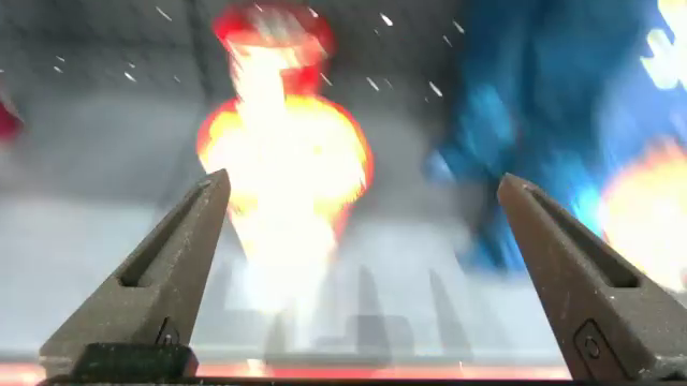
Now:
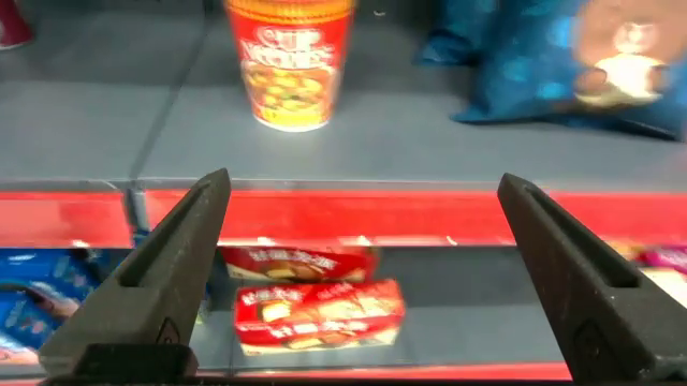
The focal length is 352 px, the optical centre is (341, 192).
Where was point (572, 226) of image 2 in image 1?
on the gripper
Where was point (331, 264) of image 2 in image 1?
hidden
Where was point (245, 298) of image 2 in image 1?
out of view
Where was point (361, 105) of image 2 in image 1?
[362, 237]
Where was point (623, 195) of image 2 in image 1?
hidden
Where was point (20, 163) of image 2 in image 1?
out of view
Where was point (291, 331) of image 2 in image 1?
out of view
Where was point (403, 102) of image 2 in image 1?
[407, 232]
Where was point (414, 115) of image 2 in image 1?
[419, 252]
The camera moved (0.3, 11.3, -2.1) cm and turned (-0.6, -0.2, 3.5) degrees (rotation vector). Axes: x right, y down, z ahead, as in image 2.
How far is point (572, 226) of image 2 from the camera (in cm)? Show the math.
Same point in image 1: it moves with the camera, so can't triangulate
Estimated depth ≈ 9.2 cm
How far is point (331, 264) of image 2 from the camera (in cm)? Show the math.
Same point in image 1: hidden, so can't triangulate
Estimated depth ≈ 56.4 cm
